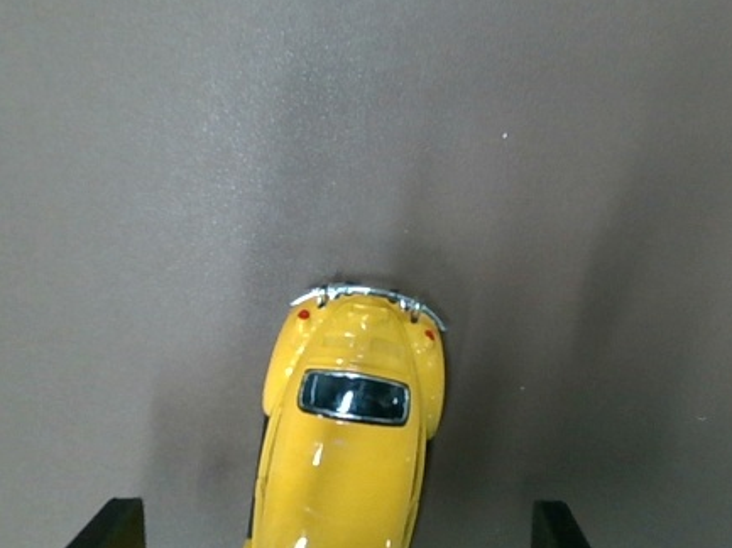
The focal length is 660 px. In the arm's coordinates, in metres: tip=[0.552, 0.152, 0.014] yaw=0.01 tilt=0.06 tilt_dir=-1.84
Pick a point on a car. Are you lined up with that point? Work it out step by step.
Car: at (345, 482)
Where the gripper would land: (341, 515)
Gap right in the image ≈ 0.002 m
Gap up in the image ≈ 0.014 m
Image right, in the arm's axes = (cos(yaw), sin(yaw)) = (cos(0.01), sin(0.01)) = (1.000, 0.010)
Image up, in the arm's axes = (-sin(yaw), cos(yaw)) = (-0.010, 1.000)
Move = gap right · image right + gap up · image up = 0.002 · (1.000, 0.010) + 0.014 · (-0.010, 1.000) = (0.002, 0.014) m
New position = tip + move = (0.552, 0.152) + (0.002, 0.014) = (0.554, 0.166) m
Distance to move = √(0.002² + 0.014²) = 0.014 m
Lined up (within 0.02 m)? 0.014 < 0.02, so yes
